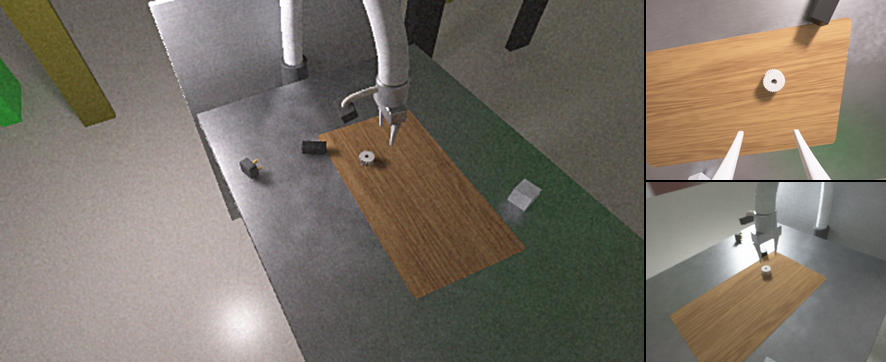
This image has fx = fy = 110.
the point at (655, 31) depth estimate: 17 cm
straight-line distance the point at (655, 31) to the gear at (774, 84): 21 cm
the point at (794, 3) distance from lens: 16 cm
the gear at (774, 84) depth from viewpoint: 20 cm
